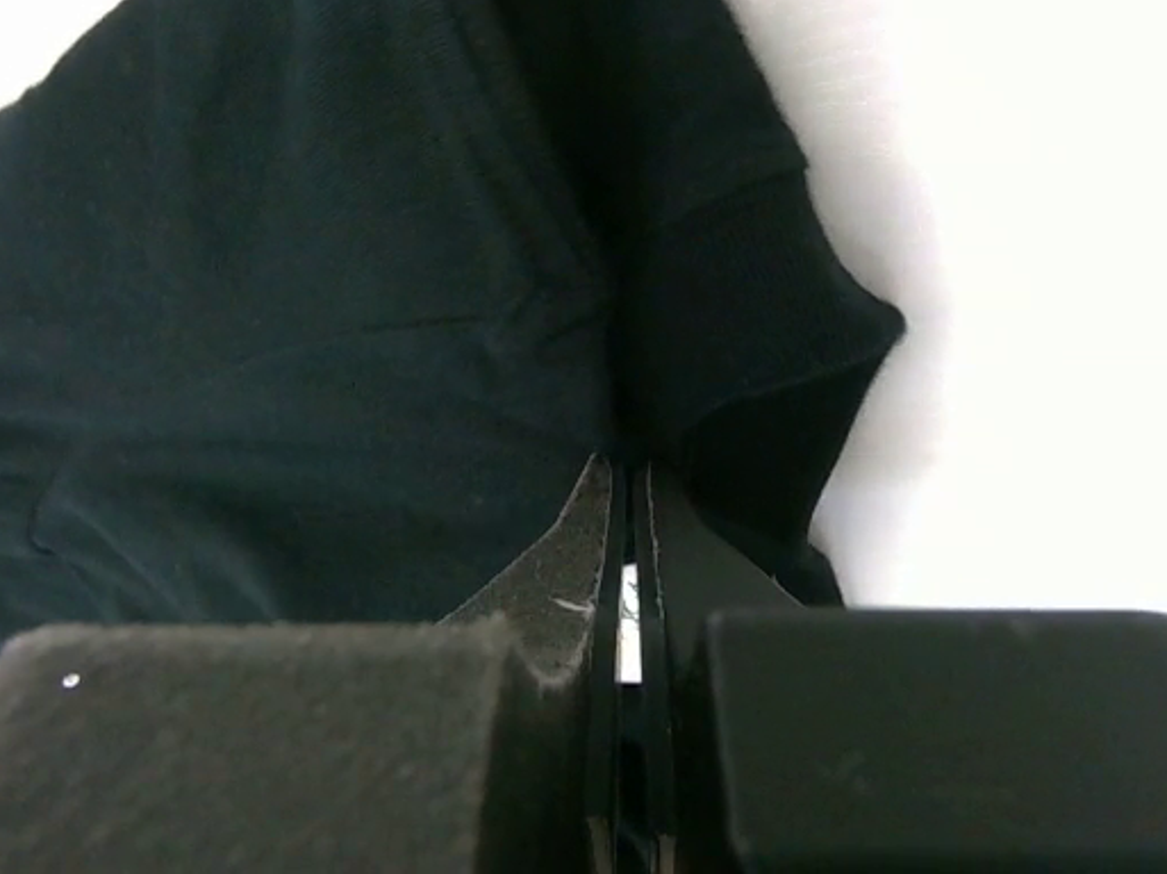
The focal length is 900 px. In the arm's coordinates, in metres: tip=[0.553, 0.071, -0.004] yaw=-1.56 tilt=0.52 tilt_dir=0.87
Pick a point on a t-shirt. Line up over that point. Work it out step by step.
T-shirt: pixel (676, 306)
Spot straight below the gripper: (648, 446)
Gap right in the picture ~ 0.003 m
Gap up in the picture ~ 0.026 m
Picture right, in the arm's axes = (cos(yaw), sin(yaw)) = (cos(-1.56), sin(-1.56)) = (0.011, -1.000)
Picture up, in the arm's axes = (-sin(yaw), cos(yaw)) = (1.000, 0.011)
Move = gap right * picture right + gap up * picture up = 0.003 * (0.011, -1.000) + 0.026 * (1.000, 0.011) = (0.026, -0.003) m
New position = tip + move = (0.553, 0.071) + (0.026, -0.003) = (0.579, 0.068) m
Distance to move = sqrt(0.026**2 + (-0.003)**2) = 0.026 m
Lined up already (within 0.02 m)? 0.026 >= 0.02, so no
